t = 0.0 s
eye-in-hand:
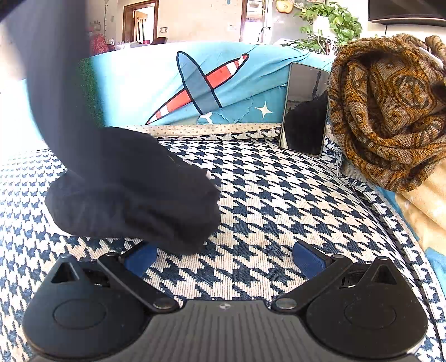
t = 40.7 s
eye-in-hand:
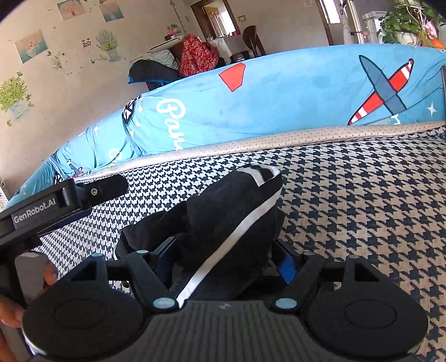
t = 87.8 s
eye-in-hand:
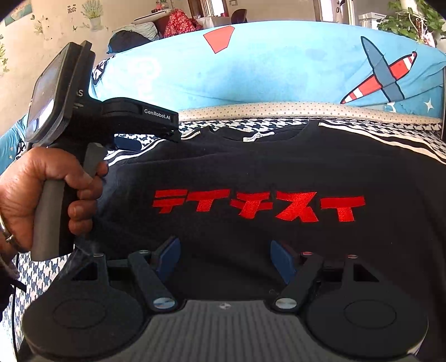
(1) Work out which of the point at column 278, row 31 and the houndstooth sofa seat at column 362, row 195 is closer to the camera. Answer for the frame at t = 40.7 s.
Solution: Closer: the houndstooth sofa seat at column 362, row 195
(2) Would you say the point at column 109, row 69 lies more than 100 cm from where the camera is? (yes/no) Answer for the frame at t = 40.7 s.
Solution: yes
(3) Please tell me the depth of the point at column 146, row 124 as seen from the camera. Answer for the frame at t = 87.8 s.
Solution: Roughly 18.9 cm.
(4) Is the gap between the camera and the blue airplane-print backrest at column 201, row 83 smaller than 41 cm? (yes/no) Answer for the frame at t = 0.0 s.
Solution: yes
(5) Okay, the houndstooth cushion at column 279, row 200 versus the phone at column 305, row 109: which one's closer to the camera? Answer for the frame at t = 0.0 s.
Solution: I'd say the houndstooth cushion.
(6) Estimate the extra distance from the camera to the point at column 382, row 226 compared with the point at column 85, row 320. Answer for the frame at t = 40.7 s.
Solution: It's 14.6 cm farther away.
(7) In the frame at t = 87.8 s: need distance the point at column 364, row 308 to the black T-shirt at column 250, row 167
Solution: Best guess: 19.1 cm.
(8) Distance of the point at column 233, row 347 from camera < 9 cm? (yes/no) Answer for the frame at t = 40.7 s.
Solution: yes
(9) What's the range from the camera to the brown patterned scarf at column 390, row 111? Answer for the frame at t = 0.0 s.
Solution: It's roughly 12.8 cm from the lens.
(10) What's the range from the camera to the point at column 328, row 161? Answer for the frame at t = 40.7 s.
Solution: Somewhere near 30.3 cm.
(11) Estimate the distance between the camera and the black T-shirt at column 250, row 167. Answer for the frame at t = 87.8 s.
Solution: Somewhere near 22.6 cm.
